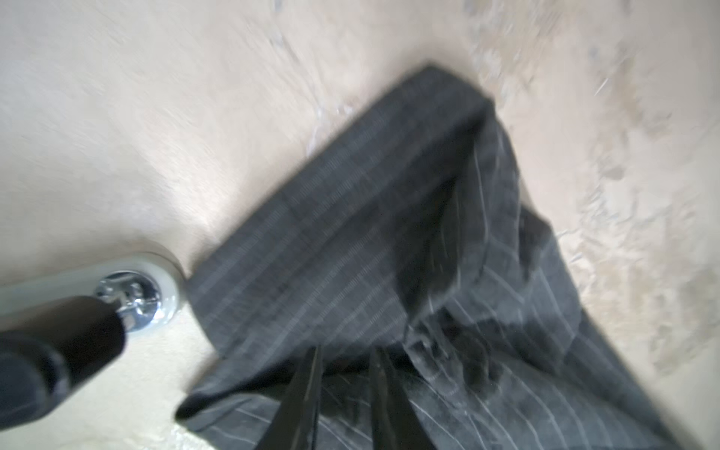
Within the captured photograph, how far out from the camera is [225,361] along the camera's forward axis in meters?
0.134

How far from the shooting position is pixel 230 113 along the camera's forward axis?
4.89 inches

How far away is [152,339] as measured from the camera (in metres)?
0.132

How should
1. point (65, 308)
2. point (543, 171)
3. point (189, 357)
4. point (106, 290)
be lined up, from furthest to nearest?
point (543, 171) > point (189, 357) > point (106, 290) > point (65, 308)

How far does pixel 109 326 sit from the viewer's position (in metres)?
0.089

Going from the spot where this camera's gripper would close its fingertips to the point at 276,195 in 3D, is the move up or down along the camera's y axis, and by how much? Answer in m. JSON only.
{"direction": "up", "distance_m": 0.062}

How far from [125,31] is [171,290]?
11.3cm

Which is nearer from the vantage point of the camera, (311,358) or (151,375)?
(311,358)

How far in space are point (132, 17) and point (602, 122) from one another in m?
0.272

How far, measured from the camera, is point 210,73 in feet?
0.395

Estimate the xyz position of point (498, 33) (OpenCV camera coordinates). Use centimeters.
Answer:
(8.8, -9.9, 14.5)

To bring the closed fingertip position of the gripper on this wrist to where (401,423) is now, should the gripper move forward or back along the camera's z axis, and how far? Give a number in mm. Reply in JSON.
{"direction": "back", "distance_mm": 33}

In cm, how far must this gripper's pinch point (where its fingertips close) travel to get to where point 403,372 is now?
7.6

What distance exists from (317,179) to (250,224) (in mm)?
42

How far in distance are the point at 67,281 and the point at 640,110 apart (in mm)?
345

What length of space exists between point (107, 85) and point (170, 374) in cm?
13.7

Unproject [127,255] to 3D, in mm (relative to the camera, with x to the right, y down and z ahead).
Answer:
(-105, 17, 120)

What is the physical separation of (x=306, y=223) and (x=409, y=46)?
0.105 metres

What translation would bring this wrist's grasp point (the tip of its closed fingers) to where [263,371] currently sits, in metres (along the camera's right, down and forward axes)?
(-0.044, 0.028, 0.043)

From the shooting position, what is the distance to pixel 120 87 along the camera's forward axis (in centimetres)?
11.4

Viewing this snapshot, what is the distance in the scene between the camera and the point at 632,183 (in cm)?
17.8

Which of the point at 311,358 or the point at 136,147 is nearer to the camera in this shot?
the point at 311,358

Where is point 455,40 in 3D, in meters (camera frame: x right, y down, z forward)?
(0.062, -0.093, 0.141)

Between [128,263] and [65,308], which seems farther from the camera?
[128,263]

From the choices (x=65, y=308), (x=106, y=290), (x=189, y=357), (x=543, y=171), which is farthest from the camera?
(x=543, y=171)

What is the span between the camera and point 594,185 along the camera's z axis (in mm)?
172

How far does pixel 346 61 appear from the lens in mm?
131
